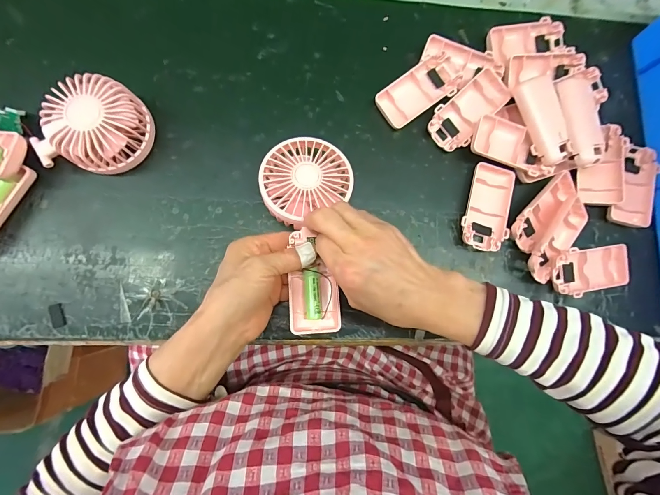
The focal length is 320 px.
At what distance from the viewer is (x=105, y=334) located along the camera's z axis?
1.034 feet

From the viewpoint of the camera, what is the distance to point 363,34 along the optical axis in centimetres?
37.5

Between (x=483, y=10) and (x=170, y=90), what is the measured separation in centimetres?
38.5

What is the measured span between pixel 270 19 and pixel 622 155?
431 millimetres

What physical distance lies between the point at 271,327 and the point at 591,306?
35.9 centimetres

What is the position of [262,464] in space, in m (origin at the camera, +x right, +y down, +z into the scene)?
(-0.041, 0.132, 0.196)

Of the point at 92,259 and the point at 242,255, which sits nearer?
the point at 242,255

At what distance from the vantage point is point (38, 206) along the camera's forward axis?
0.325 m

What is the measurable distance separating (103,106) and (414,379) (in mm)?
441

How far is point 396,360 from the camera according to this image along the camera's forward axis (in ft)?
1.311

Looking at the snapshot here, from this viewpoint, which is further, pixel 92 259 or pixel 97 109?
pixel 92 259

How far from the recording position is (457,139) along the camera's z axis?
1.195 ft

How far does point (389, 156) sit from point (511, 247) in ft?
0.563

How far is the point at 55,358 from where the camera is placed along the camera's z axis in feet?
2.162

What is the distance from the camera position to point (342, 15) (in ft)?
1.221

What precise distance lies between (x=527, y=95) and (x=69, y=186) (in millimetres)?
487

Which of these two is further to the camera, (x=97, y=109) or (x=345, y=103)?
(x=345, y=103)

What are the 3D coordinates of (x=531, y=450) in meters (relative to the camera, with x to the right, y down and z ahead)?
(0.722, 0.731, 1.154)

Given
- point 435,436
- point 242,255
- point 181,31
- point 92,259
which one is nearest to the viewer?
point 435,436

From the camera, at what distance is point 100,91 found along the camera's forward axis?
296 millimetres

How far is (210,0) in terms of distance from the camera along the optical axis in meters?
0.368

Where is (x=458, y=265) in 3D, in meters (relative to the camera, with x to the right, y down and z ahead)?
(0.143, 0.020, 0.356)

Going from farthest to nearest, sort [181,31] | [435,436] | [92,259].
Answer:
[181,31] → [92,259] → [435,436]
